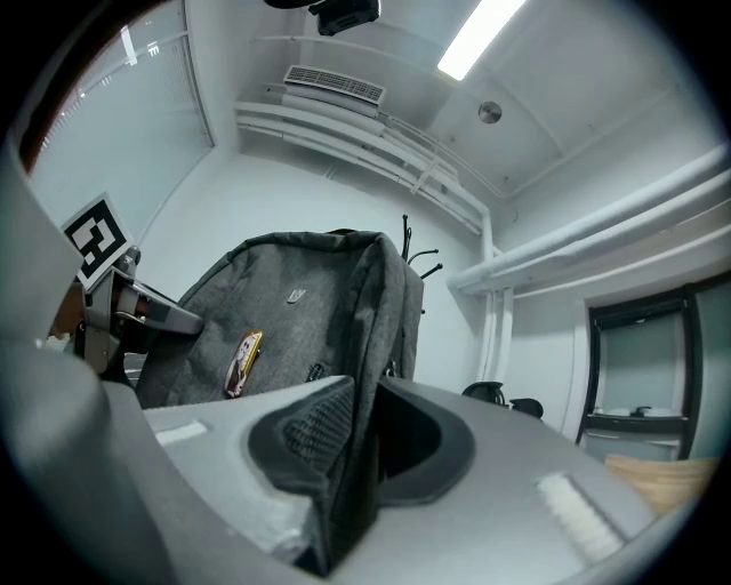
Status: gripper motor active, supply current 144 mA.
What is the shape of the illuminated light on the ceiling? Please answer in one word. Rectangular
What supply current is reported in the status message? The reported supply current is 144 mA.
For the backpack at pixel (286,320) and the point at (227,211), which is farther from the camera? the point at (227,211)
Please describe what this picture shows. The picture shows a wide-angle view of a grey backpack in front of a gripper, in a white-walled room with exposed pipes and a lit ceiling light.
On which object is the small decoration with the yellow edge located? The decoration is on the front of the grey backpack.
